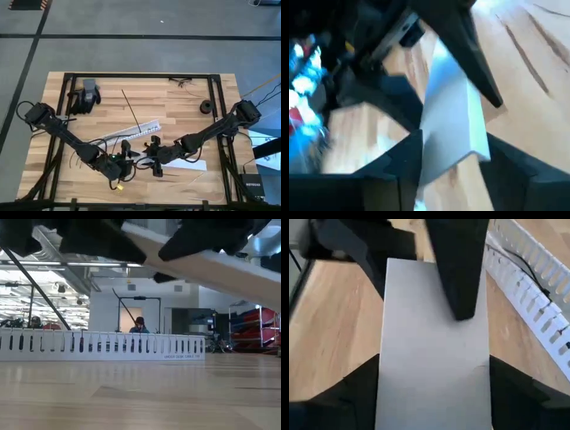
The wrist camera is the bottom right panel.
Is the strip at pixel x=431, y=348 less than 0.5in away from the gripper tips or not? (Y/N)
N
